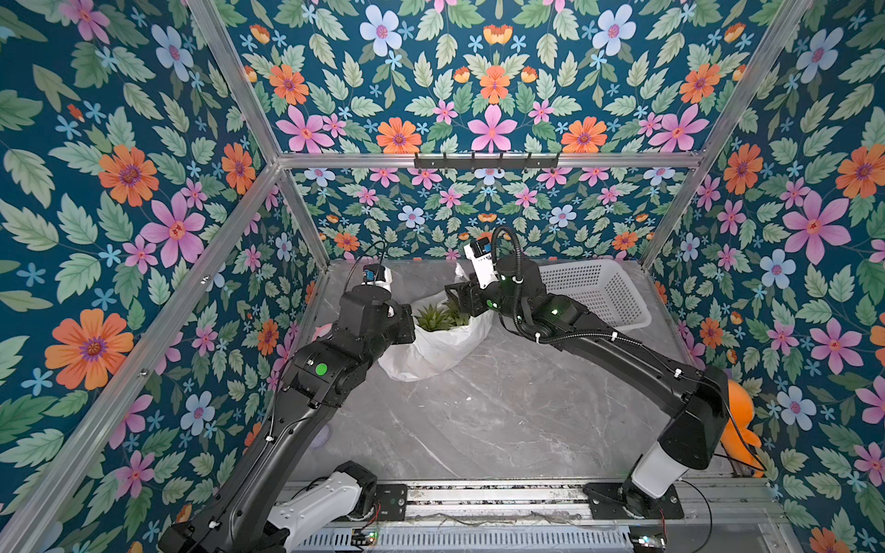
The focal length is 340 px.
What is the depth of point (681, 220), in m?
1.07
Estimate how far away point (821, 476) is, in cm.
66.4
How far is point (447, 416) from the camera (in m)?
0.88
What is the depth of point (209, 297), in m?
0.74
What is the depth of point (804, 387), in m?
0.70
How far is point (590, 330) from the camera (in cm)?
52.2
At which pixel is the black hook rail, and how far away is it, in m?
(444, 161), 0.939 m
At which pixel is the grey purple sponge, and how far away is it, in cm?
(323, 437), 82.2 cm
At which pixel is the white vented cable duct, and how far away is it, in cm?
(575, 538), 71.2 cm
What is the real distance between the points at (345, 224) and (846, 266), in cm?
123.7
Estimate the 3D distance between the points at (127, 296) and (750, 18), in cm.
132.0
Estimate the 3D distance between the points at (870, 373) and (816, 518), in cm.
32.6
